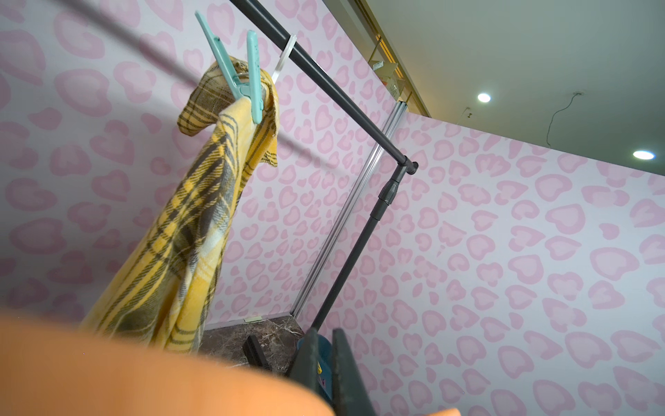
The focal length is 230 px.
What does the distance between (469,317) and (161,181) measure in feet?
2.850

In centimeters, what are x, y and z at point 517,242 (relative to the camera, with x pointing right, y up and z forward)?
(52.7, -9.1, 63.5)

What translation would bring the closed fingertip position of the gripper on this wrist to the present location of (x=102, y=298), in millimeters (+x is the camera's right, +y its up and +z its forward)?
(-134, -1, 45)

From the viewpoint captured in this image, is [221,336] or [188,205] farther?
[221,336]

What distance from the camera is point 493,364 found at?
0.615m

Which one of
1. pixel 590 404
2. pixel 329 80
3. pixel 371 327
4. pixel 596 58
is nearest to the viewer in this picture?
pixel 329 80

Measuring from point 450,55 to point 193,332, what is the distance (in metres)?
2.586

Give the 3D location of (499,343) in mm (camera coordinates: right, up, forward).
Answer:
(465, -338, 615)

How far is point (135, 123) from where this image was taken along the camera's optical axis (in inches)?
17.86

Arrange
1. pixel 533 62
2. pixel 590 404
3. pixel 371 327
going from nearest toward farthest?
1. pixel 590 404
2. pixel 371 327
3. pixel 533 62

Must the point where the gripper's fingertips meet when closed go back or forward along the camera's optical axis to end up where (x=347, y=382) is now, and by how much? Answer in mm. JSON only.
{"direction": "back", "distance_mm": 30}

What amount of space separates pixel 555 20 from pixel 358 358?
2.052 metres

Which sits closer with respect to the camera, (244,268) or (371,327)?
(244,268)

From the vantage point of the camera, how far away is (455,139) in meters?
0.780

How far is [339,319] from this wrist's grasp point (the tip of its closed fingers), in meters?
0.918

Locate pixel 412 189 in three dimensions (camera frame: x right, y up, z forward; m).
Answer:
(0.316, 0.061, 0.838)

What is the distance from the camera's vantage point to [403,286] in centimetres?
79.6

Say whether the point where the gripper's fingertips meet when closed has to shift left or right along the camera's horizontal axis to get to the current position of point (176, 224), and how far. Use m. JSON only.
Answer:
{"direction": "left", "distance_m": 0.086}

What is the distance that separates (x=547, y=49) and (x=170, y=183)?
229.7 cm

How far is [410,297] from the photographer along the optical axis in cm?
77.5

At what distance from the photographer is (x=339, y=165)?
87.0cm

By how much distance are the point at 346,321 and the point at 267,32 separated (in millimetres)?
902

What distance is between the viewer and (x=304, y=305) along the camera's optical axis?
3.450 feet

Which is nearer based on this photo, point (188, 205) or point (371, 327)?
point (188, 205)

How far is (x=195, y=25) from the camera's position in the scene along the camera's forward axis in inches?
17.88

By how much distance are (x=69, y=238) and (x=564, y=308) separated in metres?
1.094

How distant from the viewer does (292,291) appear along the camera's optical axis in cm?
99.7
